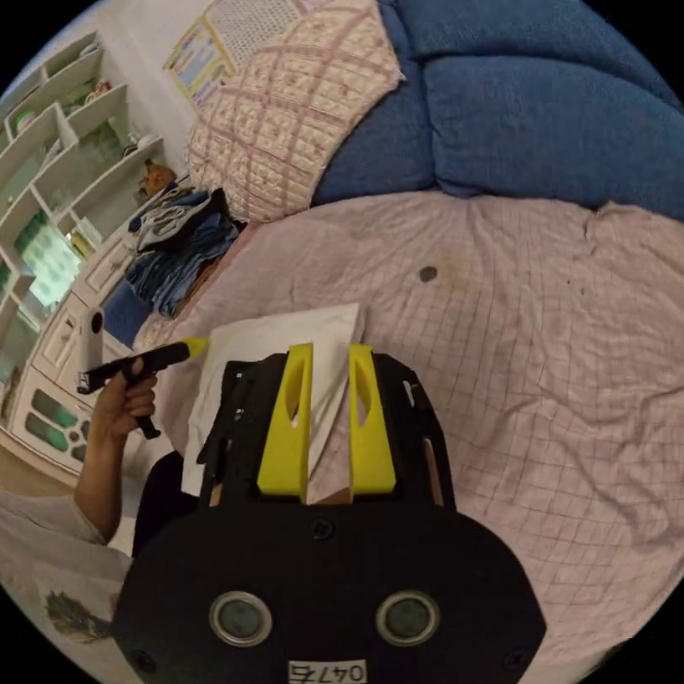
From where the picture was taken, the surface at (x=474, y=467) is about 21.2 cm away.
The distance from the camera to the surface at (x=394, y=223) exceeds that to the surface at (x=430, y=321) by 19.8 cm.
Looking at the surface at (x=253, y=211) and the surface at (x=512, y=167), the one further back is the surface at (x=253, y=211).
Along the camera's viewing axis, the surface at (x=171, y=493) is 36.3 cm out.
